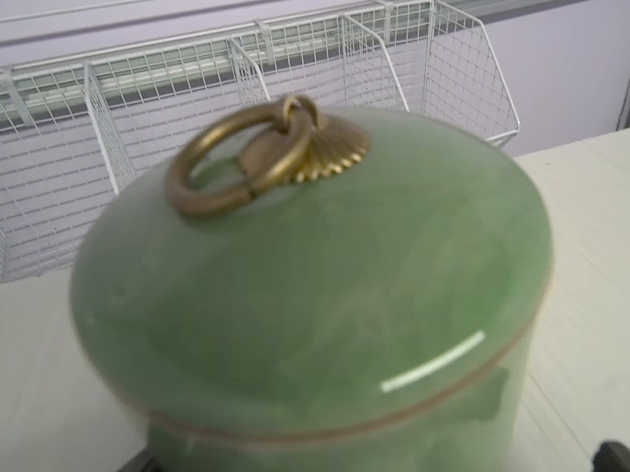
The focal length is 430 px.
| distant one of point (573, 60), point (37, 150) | Point (573, 60) |
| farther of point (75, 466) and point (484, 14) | Point (484, 14) |
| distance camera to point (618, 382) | 12.6 cm |
